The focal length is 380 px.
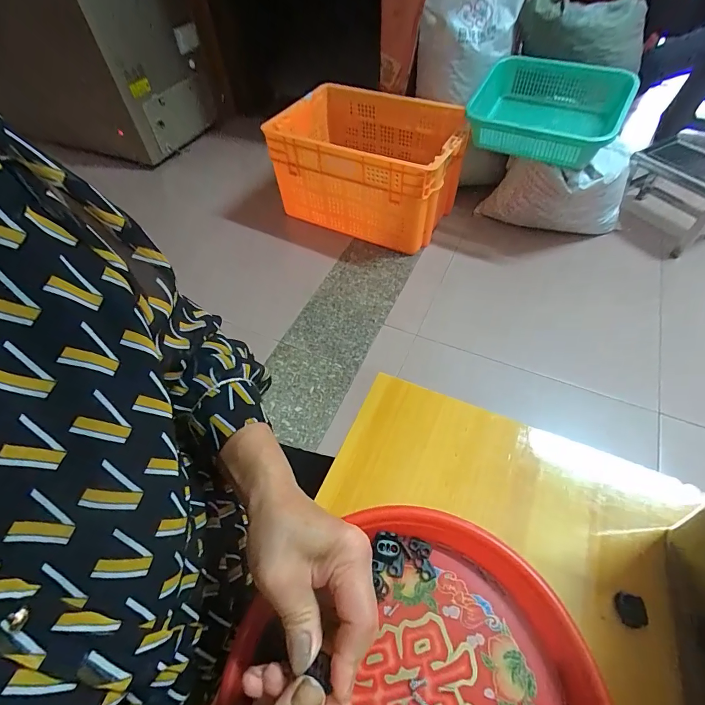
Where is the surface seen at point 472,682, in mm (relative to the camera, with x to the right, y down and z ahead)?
(82, 224, 258)

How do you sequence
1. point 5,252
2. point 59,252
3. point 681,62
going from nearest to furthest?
point 5,252, point 59,252, point 681,62

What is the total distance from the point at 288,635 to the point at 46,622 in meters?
0.12

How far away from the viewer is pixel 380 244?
1309 millimetres

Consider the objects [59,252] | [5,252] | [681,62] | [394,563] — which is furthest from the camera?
[681,62]

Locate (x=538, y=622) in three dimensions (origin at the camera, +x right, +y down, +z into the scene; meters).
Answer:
(0.130, 0.188, 0.265)

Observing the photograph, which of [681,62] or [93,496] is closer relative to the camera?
[93,496]

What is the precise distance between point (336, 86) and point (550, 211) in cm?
85.5

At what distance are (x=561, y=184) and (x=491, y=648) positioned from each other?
1255 mm

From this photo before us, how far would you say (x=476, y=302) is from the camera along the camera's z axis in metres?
1.40

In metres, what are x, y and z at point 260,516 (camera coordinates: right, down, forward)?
(-0.059, 0.104, 0.241)

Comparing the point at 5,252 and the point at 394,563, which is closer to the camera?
the point at 5,252

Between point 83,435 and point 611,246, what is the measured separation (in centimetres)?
149.6

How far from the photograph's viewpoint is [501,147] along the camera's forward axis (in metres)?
1.16

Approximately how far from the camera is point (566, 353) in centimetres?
135.9

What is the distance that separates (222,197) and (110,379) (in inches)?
64.12

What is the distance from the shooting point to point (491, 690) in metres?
0.26

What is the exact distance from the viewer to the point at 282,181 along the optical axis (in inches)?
51.63

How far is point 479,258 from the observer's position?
1327mm

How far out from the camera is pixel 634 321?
1.23m

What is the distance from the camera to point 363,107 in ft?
4.37

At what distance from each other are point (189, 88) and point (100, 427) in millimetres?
1904

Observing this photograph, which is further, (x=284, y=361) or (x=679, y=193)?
(x=679, y=193)
